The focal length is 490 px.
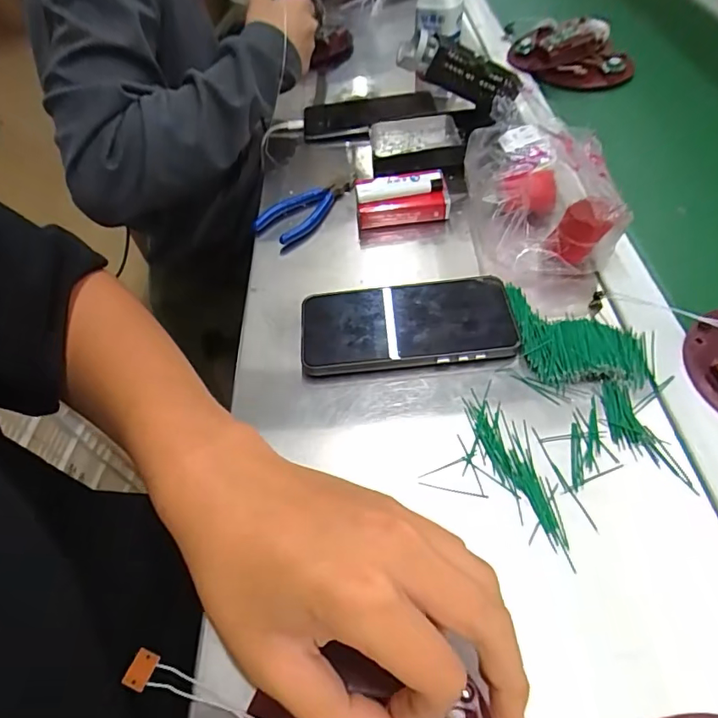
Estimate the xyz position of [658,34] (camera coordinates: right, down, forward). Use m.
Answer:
(0.439, -0.476, 0.722)

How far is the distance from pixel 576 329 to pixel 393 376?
138 mm

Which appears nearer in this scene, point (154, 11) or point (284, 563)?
point (284, 563)

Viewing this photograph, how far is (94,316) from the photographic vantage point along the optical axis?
1.037 ft

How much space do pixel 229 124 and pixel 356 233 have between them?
18.5 cm

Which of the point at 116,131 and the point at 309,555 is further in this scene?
the point at 116,131

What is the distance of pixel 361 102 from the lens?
2.109ft

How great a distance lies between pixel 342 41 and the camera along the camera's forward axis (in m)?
0.681

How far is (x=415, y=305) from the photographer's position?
0.388m

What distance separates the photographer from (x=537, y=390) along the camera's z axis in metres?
0.345

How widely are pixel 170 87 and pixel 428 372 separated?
0.408 metres

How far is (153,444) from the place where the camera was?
23.1 cm

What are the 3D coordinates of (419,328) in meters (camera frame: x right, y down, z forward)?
(0.046, -0.023, 0.373)

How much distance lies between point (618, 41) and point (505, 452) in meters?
0.711

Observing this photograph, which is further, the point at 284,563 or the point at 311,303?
the point at 311,303

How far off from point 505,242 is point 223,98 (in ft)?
1.073

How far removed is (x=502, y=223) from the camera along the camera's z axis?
1.305ft

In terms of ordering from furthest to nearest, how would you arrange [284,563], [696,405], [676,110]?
[676,110] → [696,405] → [284,563]

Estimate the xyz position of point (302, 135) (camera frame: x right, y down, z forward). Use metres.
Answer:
(-0.068, -0.270, 0.597)

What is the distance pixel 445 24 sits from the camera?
1.764 feet

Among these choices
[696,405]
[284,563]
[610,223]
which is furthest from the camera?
[610,223]

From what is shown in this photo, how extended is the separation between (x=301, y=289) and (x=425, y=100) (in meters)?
0.355

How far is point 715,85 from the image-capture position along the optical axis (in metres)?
0.814
